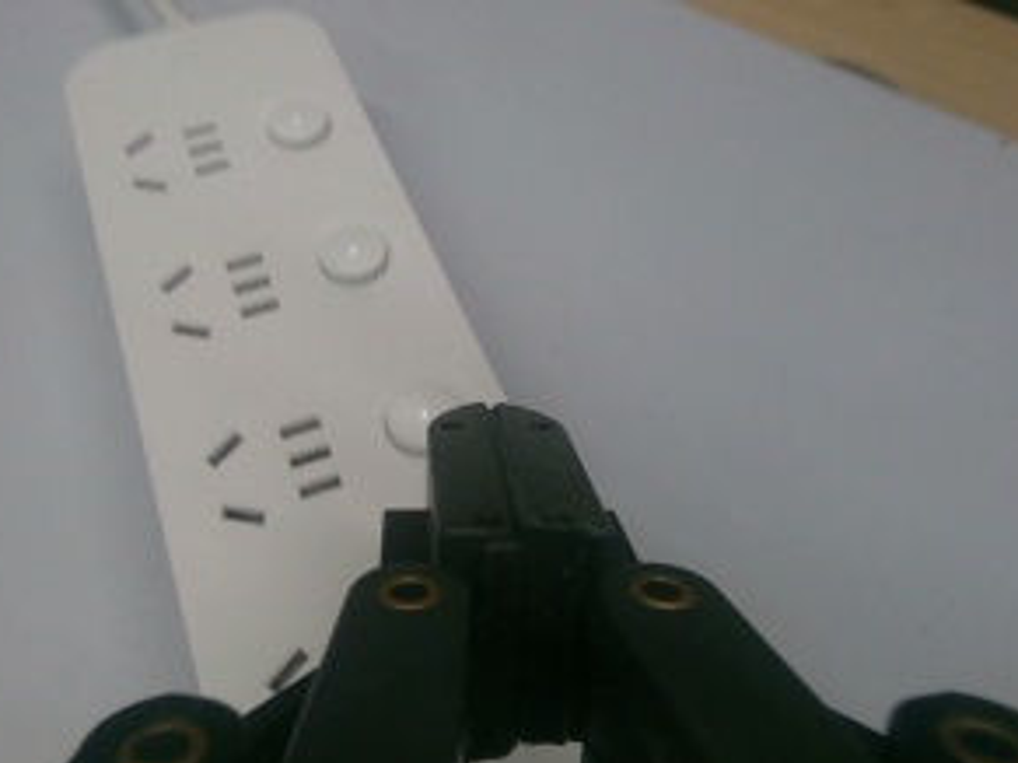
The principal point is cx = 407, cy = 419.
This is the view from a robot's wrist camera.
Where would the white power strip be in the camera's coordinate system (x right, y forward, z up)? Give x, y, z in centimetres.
-2.1, 15.0, 1.5
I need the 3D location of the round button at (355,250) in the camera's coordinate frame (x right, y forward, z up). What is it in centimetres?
-1.1, 16.0, 3.5
